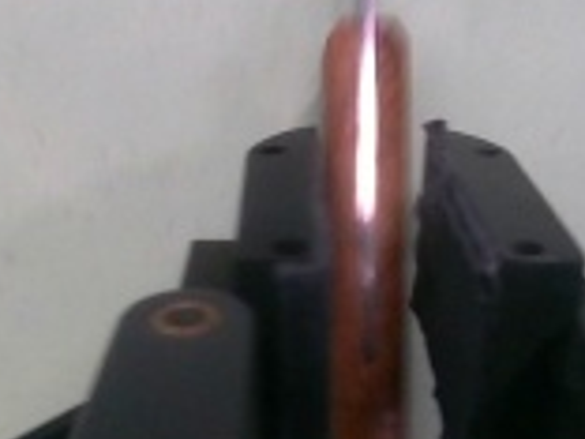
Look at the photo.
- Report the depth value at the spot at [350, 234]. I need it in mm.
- ~100 millimeters.
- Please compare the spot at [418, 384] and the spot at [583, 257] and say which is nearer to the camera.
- The spot at [583, 257].
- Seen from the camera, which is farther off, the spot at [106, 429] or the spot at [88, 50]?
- The spot at [88, 50].
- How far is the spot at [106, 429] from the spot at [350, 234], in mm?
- ~45 millimeters.
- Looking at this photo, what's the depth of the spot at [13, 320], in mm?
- ~109 millimeters.
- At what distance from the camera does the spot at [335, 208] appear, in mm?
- ~103 millimeters.
